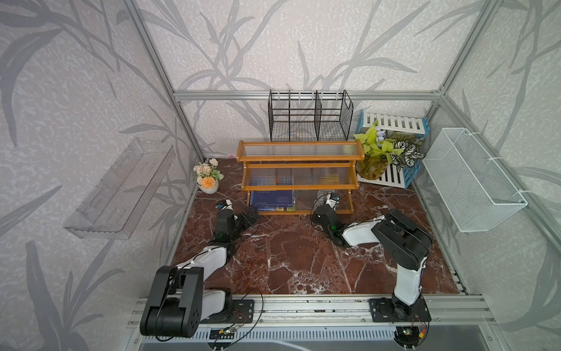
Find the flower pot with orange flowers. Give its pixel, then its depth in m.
(207, 178), 0.999 m
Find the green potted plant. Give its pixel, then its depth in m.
(378, 152), 0.927 m
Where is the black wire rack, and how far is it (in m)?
(294, 115), 1.071 m
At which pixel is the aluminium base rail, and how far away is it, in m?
(461, 308), 0.771 m
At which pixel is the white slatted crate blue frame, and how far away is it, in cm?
(393, 126), 98.7 cm
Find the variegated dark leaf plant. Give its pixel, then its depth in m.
(410, 144), 0.913 m
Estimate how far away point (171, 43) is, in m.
0.816
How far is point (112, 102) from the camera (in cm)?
66.9
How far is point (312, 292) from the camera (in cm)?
79.3
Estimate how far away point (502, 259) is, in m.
0.706
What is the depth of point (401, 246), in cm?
50.4
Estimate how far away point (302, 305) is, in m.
0.773
